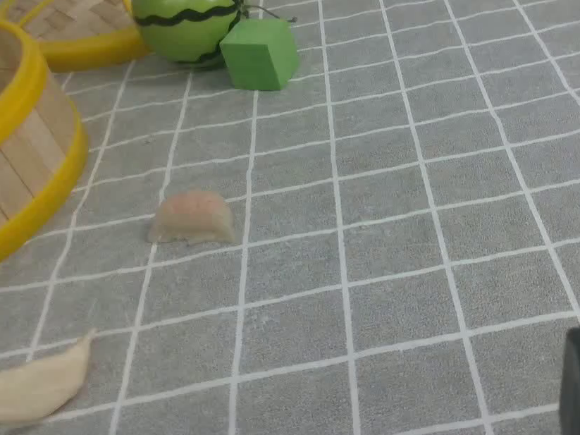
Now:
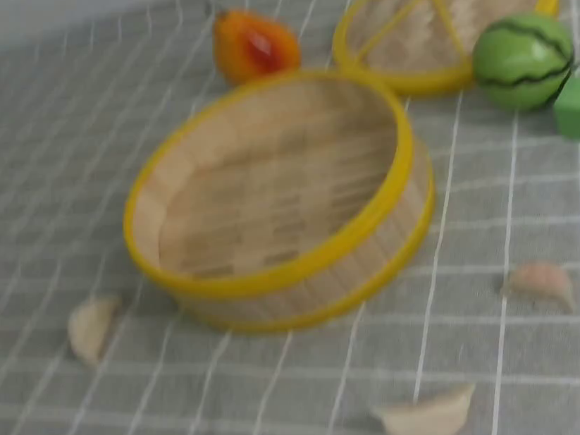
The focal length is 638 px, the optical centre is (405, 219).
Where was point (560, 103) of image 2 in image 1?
[227, 42]
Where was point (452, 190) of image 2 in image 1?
[107, 147]
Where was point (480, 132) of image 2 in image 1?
[148, 93]
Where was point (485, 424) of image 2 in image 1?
[113, 383]
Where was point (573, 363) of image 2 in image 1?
[227, 291]
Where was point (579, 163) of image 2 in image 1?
[253, 109]
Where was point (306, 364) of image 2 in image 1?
out of view
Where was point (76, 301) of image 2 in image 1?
out of view
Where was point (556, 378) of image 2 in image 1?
[205, 310]
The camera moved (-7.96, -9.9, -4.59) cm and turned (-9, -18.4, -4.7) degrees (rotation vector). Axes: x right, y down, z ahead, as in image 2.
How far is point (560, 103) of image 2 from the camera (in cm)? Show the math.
Match in image 1: (227, 42)
Lens distortion: small
With the camera's turn undone = (227, 42) rotated by (9, 18.4, 4.7) degrees = (452, -70)
Disparity in y = -70 - 103 = -173 px
Pixels from centre = -70 - 219 = -289 px
Depth = (focal length * move down - pixels from centre * move ahead) / disparity = (638 * (-9.9) - (-289) * (-4.59)) / (-173) = (-6316.2 - 1326.51) / (-173) = -7642.71 / (-173) = 44.2 cm
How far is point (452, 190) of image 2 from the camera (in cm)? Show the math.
Match in image 1: (107, 147)
Lens distortion: small
With the camera's turn undone = (107, 147) rotated by (9, 18.4, 4.7) degrees = (336, 38)
Disparity in y = 38 - 190 = -152 px
Pixels from centre = 38 - 219 = -181 px
Depth = (focal length * move down - pixels from centre * move ahead) / disparity = (638 * (-9.9) - (-181) * (-4.59)) / (-152) = (-6316.2 - 830.79) / (-152) = -7146.99 / (-152) = 47.0 cm
